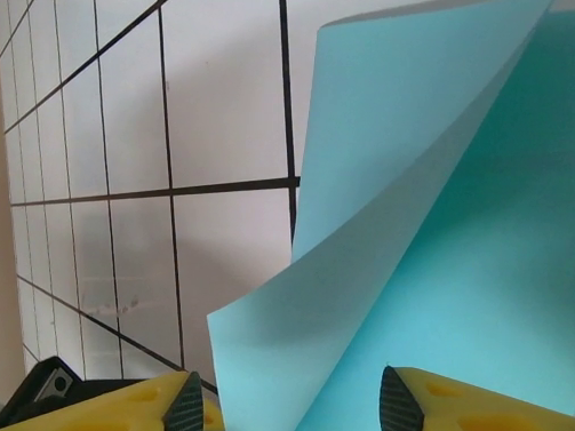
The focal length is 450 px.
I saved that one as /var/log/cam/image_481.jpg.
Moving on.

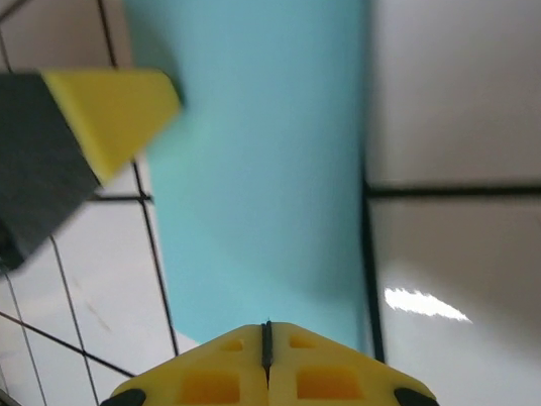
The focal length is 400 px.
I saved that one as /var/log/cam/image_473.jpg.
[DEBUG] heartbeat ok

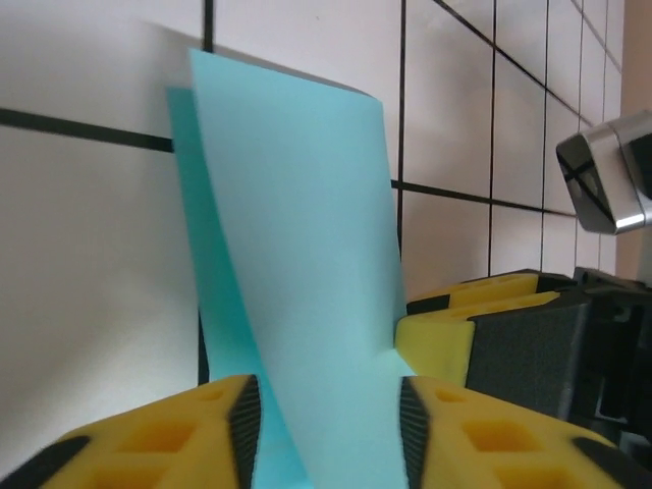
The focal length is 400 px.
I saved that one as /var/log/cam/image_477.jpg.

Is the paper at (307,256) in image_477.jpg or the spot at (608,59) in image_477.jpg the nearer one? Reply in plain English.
Closer: the paper at (307,256) in image_477.jpg

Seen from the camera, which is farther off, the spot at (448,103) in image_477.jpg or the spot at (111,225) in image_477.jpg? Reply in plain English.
The spot at (448,103) in image_477.jpg is further.

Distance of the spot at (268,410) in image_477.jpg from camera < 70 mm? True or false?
false

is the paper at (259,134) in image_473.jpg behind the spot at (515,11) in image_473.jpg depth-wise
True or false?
true

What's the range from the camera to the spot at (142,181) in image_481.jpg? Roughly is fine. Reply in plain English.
Around 273 mm.

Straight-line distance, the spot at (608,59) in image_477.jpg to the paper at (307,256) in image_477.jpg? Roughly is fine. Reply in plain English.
About 531 mm apart.

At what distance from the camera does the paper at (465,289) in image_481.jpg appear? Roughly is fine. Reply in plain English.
Close to 119 mm.

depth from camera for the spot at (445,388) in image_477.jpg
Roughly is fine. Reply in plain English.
I'd estimate 82 mm.

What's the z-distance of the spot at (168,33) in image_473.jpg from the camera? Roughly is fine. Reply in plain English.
136 mm from the camera.

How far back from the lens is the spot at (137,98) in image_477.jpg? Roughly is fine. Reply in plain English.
Around 107 mm.

